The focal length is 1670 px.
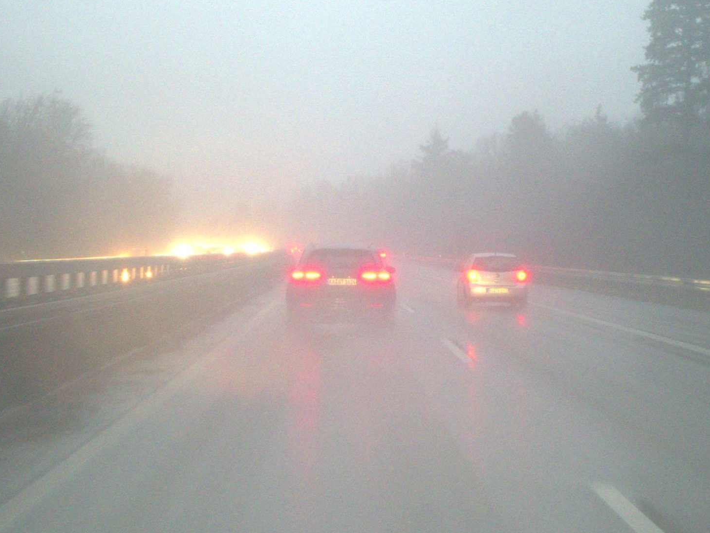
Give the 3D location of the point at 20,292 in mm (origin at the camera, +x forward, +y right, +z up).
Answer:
(20624, -4108, -315)

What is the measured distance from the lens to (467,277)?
41.5m

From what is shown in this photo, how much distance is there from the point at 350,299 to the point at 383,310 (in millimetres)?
569

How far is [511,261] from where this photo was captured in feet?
136

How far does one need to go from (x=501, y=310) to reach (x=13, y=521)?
3265 cm

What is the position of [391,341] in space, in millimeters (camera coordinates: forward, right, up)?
(26996, 581, -1192)

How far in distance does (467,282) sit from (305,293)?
1464 centimetres

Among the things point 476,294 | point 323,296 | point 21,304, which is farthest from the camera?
point 476,294

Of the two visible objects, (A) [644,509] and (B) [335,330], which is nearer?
(A) [644,509]

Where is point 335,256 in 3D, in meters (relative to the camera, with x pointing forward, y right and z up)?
(27.04, -0.30, 0.16)

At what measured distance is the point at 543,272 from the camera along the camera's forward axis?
41533 mm

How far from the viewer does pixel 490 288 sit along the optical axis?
41.4 meters

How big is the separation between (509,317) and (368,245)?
14706 millimetres

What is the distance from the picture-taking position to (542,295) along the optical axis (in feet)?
136

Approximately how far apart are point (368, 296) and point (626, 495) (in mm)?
16707

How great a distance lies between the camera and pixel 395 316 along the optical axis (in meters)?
27.0

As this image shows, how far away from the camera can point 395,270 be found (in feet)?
88.6

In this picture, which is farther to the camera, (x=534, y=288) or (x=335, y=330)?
(x=534, y=288)

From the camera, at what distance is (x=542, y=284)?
41441 millimetres

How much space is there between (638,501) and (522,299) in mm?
31228

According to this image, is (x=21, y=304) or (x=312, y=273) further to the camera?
(x=312, y=273)

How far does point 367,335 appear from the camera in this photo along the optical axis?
2699 cm

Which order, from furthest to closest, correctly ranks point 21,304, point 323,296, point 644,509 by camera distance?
1. point 323,296
2. point 21,304
3. point 644,509
